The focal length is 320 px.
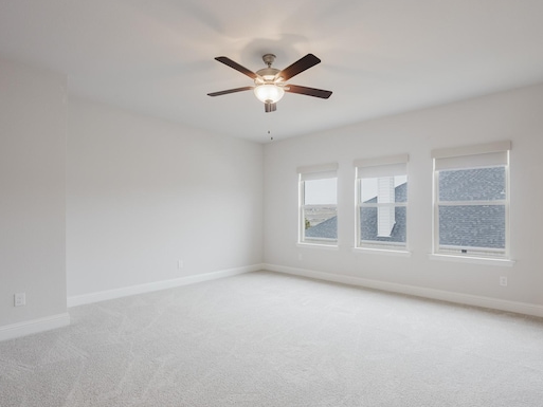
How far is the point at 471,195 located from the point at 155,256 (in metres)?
4.56

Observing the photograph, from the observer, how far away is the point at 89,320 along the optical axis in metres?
3.54

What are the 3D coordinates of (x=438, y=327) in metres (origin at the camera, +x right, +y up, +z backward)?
(1.75, -1.29, -3.28)

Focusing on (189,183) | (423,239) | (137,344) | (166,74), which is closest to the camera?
(137,344)

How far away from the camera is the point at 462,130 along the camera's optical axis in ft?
13.7

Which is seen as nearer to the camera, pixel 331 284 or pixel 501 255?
pixel 501 255

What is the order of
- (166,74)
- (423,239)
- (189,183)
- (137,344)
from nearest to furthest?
(137,344)
(166,74)
(423,239)
(189,183)

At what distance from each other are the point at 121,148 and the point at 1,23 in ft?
6.87

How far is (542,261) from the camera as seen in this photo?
358 centimetres

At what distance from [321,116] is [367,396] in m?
3.81

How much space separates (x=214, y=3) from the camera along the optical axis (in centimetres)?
229

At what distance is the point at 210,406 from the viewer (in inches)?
77.8

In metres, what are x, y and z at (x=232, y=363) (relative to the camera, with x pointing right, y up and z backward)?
(-0.31, -1.28, -2.54)

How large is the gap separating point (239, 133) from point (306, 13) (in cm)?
358

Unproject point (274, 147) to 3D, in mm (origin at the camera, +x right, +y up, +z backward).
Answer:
(69, 1123, -6478)

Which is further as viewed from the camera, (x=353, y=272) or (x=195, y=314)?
(x=353, y=272)

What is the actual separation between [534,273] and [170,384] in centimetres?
402

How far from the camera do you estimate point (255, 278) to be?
5630 millimetres

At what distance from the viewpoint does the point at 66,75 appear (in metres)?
3.48

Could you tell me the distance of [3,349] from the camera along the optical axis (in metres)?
2.84

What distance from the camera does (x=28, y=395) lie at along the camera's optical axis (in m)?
2.11

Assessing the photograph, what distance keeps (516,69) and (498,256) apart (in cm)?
217

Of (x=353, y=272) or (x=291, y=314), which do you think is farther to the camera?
(x=353, y=272)
